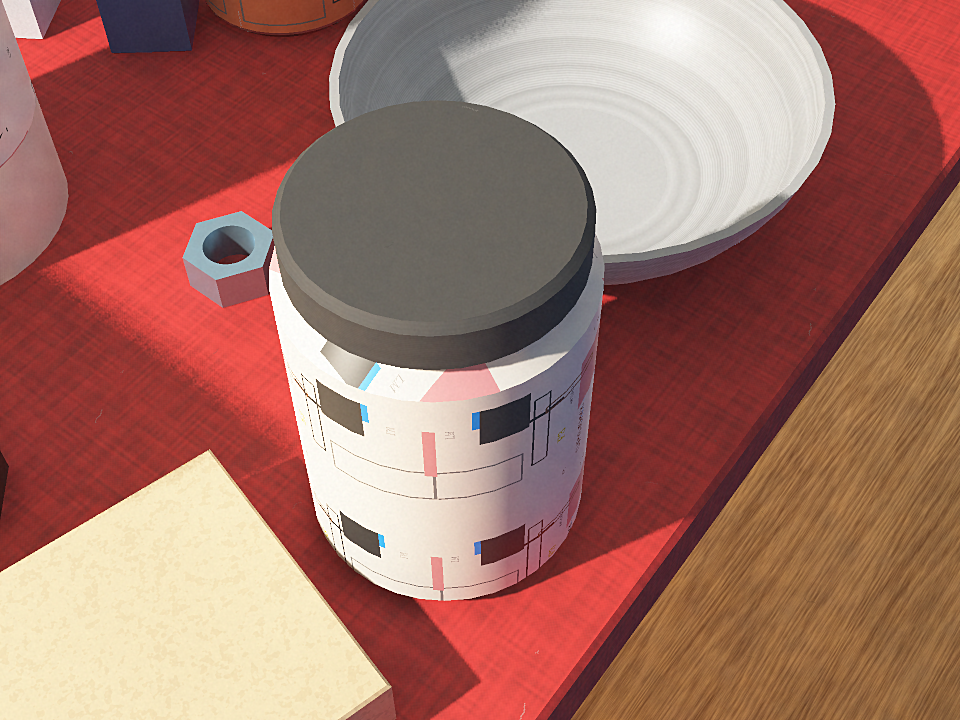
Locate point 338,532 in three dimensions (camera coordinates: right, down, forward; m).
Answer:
(-0.036, 0.044, 0.329)

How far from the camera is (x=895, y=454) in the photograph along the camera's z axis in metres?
1.273

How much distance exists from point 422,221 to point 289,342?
0.039 meters

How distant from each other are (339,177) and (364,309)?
3.8cm

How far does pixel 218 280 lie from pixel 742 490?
36.72 inches

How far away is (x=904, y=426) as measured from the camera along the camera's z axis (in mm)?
1293

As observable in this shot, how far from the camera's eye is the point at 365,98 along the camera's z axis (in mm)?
418

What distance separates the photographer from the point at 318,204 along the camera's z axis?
0.270m

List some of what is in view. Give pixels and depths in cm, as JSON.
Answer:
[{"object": "bowl", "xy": [622, 102], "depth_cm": 45.3}, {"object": "nut", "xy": [224, 244], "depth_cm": 41.1}]

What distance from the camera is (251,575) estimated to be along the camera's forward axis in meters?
0.321

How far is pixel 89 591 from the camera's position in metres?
0.319

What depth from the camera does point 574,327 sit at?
272mm

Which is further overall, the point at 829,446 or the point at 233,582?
the point at 829,446

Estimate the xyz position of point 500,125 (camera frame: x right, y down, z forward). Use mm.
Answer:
(5, -52, 284)

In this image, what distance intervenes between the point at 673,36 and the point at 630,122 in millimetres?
35

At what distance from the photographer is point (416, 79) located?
440mm

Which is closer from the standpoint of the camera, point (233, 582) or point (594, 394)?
point (233, 582)

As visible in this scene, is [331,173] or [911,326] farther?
[911,326]
